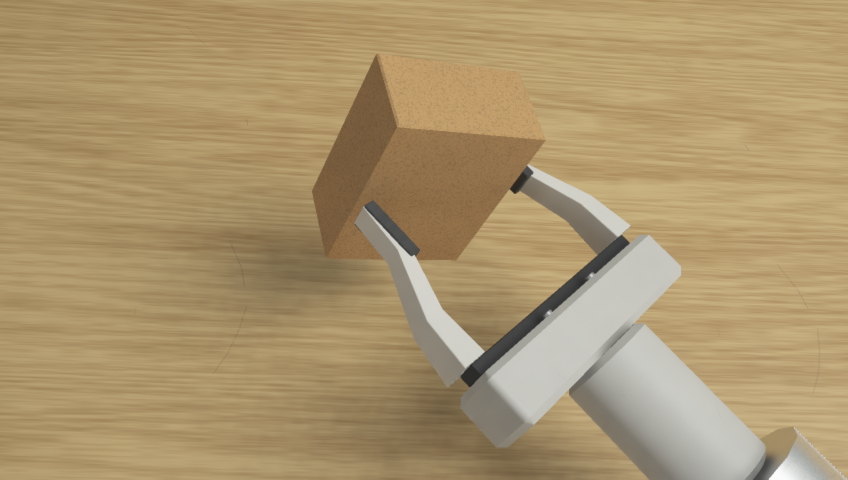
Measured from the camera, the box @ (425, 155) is 35.0 centimetres away.
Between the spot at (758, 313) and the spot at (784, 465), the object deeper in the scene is the spot at (758, 313).
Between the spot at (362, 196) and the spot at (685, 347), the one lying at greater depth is the spot at (685, 347).
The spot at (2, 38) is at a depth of 56.5 centimetres.
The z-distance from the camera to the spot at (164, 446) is 42.8 centimetres.
